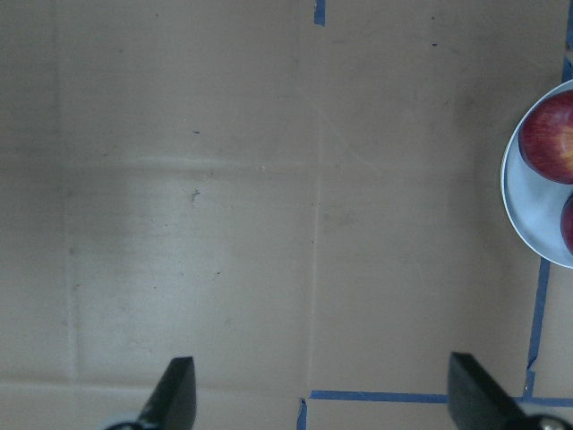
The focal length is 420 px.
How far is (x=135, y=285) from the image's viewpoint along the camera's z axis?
0.42m

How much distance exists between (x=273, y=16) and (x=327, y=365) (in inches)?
13.72

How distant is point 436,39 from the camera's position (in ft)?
1.26

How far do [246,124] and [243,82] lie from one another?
38 millimetres

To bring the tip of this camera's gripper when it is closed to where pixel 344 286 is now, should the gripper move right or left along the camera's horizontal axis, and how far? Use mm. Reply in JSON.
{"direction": "right", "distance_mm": 45}

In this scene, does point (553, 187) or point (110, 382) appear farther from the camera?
point (110, 382)

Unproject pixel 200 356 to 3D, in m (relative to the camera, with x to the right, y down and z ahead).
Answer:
(-0.090, 0.147, 0.434)

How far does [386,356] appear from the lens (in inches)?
16.99

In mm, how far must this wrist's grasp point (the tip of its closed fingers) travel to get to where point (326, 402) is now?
314

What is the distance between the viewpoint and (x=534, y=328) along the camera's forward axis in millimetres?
424

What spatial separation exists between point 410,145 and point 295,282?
175mm

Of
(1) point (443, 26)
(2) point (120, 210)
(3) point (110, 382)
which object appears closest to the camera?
(1) point (443, 26)

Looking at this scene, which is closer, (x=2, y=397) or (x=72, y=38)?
(x=72, y=38)

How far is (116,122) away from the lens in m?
0.40

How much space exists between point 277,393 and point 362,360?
96 mm

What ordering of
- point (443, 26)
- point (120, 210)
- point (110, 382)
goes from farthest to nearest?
point (110, 382)
point (120, 210)
point (443, 26)

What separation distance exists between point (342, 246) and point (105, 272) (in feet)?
0.79

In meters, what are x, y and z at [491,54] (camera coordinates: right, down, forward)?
(0.189, -0.151, 0.384)

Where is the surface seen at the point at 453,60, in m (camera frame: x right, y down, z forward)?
(0.154, -0.145, 0.386)

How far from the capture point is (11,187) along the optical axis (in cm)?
41.0

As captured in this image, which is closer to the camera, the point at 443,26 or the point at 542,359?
the point at 443,26

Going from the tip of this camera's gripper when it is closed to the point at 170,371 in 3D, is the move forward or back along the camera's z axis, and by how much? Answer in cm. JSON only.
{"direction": "back", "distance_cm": 2.6}

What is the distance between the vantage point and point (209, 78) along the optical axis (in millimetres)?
392

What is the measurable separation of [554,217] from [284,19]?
31.8 cm

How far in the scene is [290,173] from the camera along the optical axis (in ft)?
1.33

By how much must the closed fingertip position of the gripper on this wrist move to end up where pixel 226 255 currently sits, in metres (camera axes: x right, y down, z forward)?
(-0.073, -0.018, 0.257)

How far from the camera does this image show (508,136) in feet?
1.30
